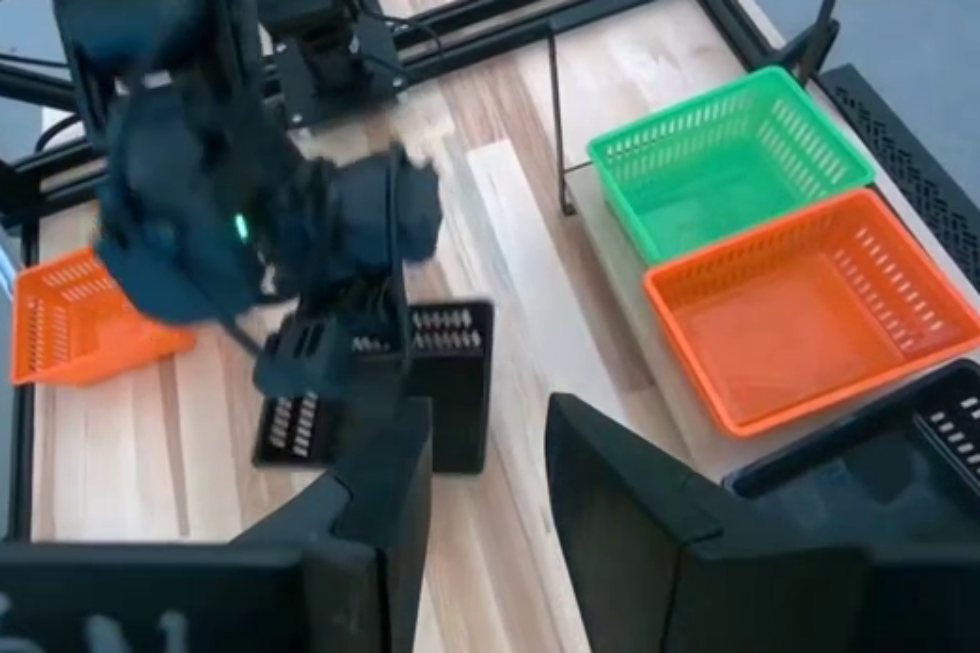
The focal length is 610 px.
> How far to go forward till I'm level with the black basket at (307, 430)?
About 32.0 cm.
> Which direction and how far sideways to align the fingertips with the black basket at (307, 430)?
Left by 10.9 cm.
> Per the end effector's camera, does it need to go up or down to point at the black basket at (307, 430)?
Down.
